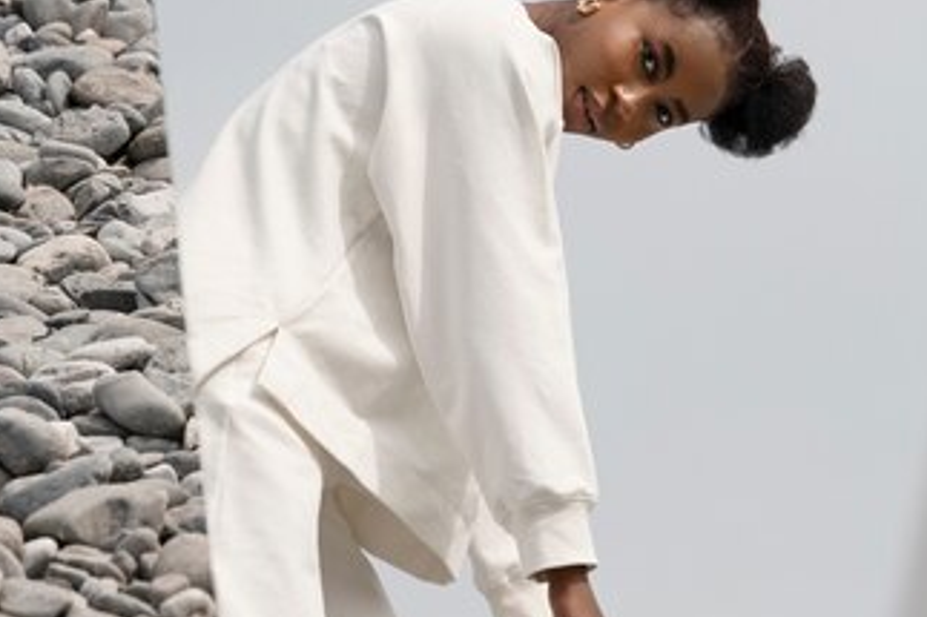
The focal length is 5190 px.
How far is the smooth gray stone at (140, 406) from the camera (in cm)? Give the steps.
Opposite edges: (100, 380), (182, 436)
Actual size ≈ 9.2 cm
Size in pixels = sqrt((182 - 100)^2 + (436 - 380)^2) = 99 px
Depth = focal length * actual size / size in pixels = 5190 * 9.2 / 99 = 482.3 cm
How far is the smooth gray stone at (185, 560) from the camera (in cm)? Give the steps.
Opposite edges: (154, 561), (210, 561)
Actual size ≈ 4.9 cm
Size in pixels = 210 - 154 = 56 px
Depth = focal length * actual size / size in pixels = 5190 * 4.9 / 56 = 454.1 cm
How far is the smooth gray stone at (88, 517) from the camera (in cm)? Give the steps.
Opposite edges: (23, 526), (168, 507)
Actual size ≈ 13.0 cm
Size in pixels = sqrt((168 - 23)^2 + (526 - 507)^2) = 146 px
Depth = focal length * actual size / size in pixels = 5190 * 13.0 / 146 = 462.1 cm
